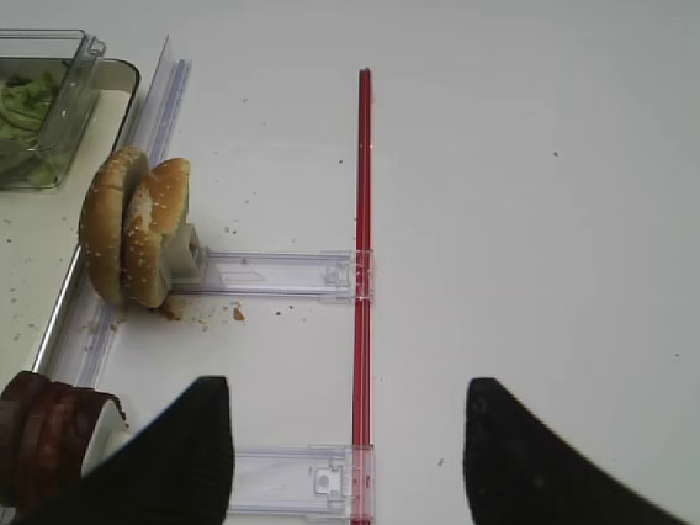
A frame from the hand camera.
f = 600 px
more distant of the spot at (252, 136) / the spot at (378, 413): The spot at (252, 136).
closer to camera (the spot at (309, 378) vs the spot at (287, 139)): The spot at (309, 378).
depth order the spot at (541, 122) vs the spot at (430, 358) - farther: The spot at (541, 122).
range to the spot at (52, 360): 34.9 cm.
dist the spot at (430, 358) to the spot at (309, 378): 7.4 cm.
